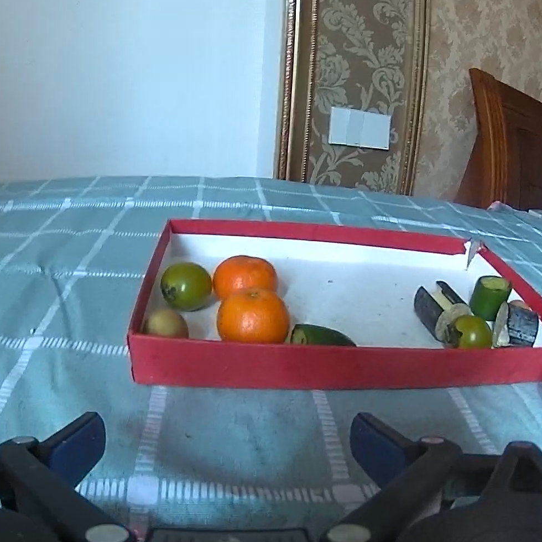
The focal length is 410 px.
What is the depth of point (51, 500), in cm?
6.9
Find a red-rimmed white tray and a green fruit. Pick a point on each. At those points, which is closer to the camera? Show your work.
Red-rimmed white tray: pixel (351, 280), depth ≈ 34.6 cm
Green fruit: pixel (185, 285), depth ≈ 27.5 cm
Comparison: 27.5 < 34.6
Answer: green fruit
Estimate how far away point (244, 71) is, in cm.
81.4
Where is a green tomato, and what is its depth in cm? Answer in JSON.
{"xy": [471, 332], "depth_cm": 23.7}
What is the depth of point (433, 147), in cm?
100.9
